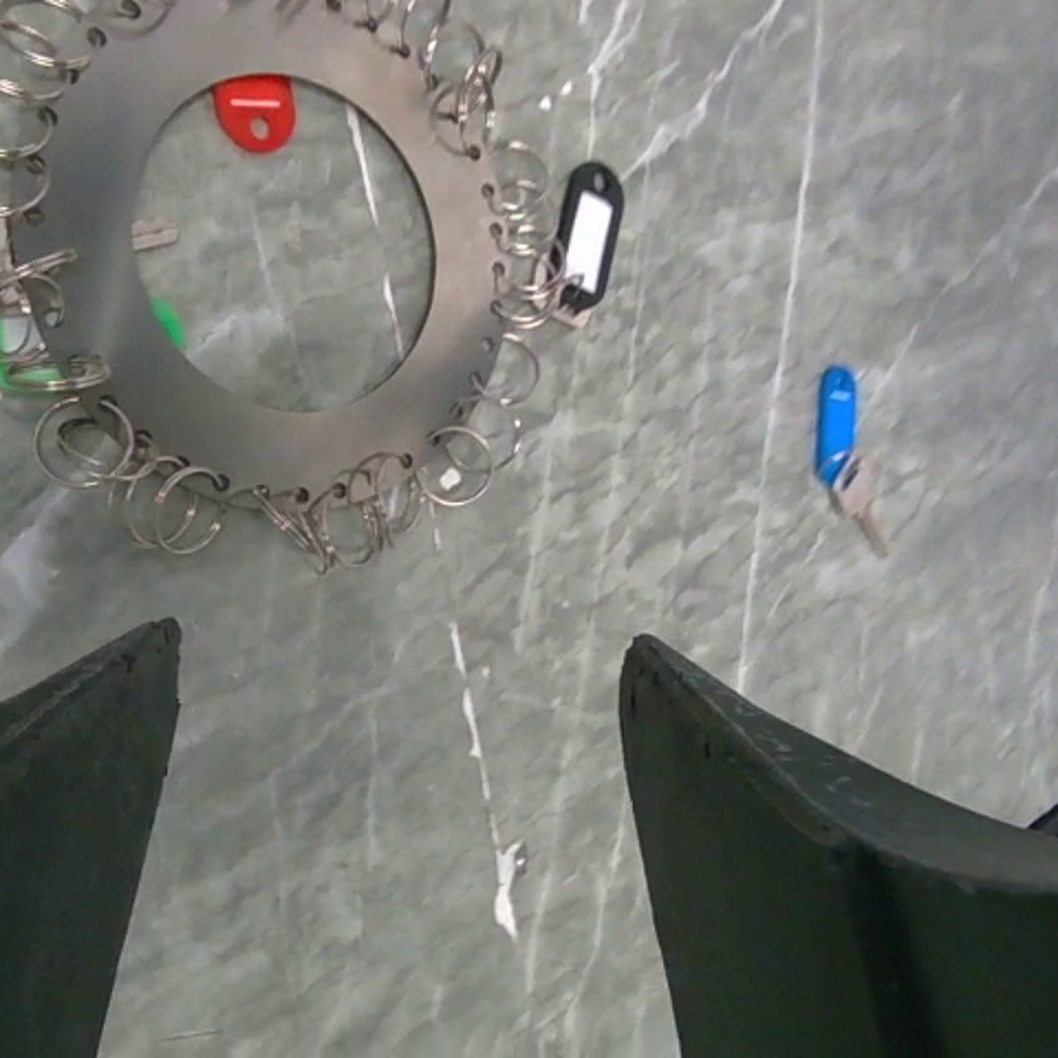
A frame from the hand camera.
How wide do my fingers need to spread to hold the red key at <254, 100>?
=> About 2.0 centimetres across.
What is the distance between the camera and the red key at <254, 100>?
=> Estimated at 24.5 centimetres.
